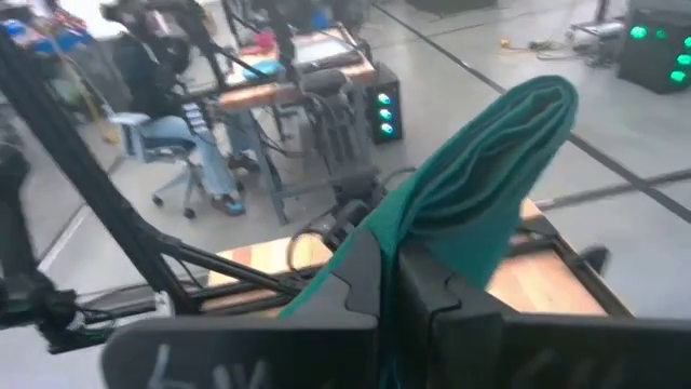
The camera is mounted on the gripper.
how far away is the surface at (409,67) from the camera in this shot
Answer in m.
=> 4.1 meters
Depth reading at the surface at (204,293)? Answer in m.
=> 0.7 meters
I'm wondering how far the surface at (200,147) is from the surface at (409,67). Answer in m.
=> 2.9 meters
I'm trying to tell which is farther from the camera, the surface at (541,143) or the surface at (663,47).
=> The surface at (663,47)
